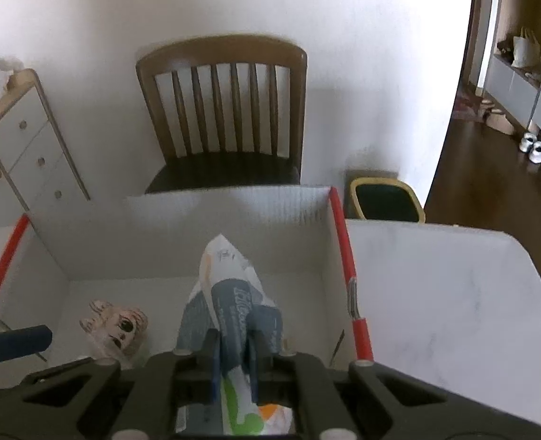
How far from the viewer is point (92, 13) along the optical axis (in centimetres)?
74.6

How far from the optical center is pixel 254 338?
0.379 feet

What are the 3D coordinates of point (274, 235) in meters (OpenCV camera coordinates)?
(0.003, 0.014, 0.302)

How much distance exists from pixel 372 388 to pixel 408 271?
0.958 ft

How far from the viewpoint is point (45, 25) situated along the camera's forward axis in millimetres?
737

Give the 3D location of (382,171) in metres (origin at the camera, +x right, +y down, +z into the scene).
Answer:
(0.399, -0.175, 1.205)

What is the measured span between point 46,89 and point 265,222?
0.995 m

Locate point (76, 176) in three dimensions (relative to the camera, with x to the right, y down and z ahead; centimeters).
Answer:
(-68.0, -16.9, 110.5)

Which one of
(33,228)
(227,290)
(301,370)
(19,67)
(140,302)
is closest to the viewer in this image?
(301,370)

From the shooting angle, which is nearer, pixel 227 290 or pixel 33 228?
pixel 227 290

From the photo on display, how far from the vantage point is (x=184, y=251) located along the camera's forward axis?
31.3 centimetres

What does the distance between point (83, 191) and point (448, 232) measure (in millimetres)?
1183

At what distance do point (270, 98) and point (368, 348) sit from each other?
0.853 metres

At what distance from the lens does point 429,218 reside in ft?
4.899

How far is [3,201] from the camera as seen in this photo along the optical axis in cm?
70.2

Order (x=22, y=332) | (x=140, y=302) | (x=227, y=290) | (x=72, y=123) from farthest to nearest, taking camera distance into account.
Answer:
(x=72, y=123), (x=140, y=302), (x=22, y=332), (x=227, y=290)

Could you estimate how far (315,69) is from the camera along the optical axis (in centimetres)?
93.0

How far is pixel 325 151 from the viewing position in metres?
1.135

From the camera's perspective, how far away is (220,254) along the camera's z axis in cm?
14.2

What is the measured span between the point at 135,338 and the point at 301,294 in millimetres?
154

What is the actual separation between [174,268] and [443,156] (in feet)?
6.223

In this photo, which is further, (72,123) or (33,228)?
(72,123)

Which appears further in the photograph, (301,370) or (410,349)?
(410,349)
